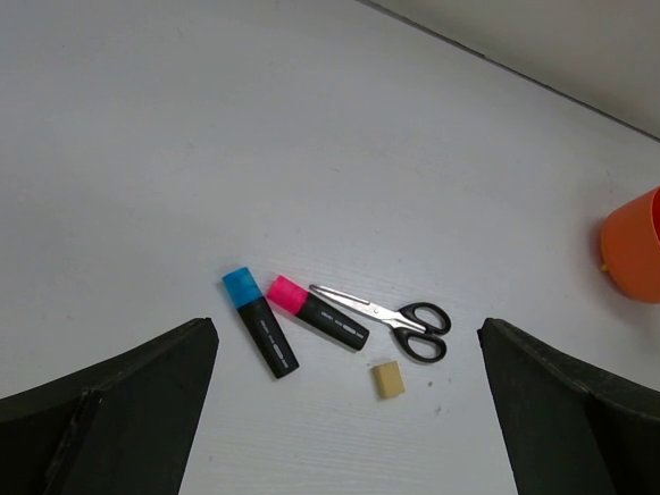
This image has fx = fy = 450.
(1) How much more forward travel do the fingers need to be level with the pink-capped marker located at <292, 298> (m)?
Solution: 0.163 metres more.
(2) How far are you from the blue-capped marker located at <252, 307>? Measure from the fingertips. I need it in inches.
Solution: The fingertips are 10.3 inches from the blue-capped marker located at <252, 307>.
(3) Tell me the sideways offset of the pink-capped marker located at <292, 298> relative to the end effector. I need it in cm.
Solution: 6.1 centimetres left, more or less.
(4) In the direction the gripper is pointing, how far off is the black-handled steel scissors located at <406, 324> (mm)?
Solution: About 173 millimetres, forward only.
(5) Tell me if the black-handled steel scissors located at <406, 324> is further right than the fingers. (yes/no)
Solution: yes
